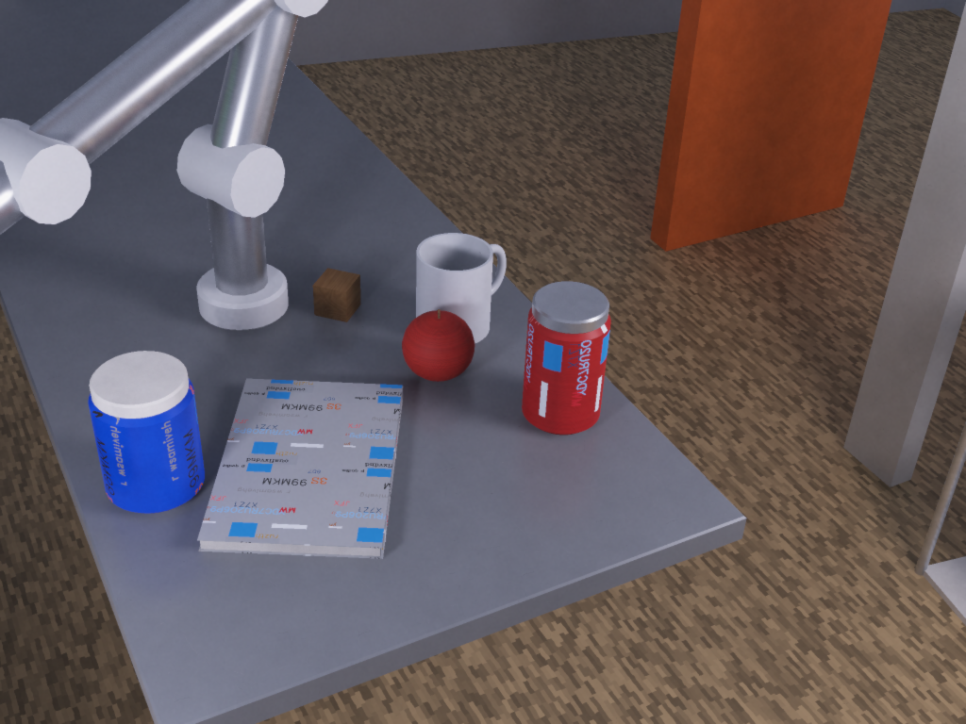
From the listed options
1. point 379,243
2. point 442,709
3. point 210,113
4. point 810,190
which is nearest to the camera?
point 379,243

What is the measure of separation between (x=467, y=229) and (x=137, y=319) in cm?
191.0

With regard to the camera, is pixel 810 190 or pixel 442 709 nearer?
pixel 442 709

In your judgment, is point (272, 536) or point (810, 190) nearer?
point (272, 536)

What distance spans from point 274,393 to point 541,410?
0.883 ft

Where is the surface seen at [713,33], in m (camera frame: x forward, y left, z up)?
(2.812, -0.537, 0.766)

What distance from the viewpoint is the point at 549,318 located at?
112.3 cm

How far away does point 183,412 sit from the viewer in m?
1.043

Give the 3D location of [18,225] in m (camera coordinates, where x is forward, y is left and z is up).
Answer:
(1.492, 0.574, 0.168)

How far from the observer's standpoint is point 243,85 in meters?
1.210

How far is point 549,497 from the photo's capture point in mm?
1123

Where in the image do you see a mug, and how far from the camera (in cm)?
[458,286], 126.8 cm

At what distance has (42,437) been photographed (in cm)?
244.0

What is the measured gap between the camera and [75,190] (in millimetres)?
1105

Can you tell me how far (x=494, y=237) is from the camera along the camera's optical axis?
10.381 feet

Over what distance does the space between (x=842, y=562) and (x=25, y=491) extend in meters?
1.547

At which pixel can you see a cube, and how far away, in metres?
[337, 294], 1.328 metres

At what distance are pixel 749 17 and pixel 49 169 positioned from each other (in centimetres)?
213.2

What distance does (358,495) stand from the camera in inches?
43.13
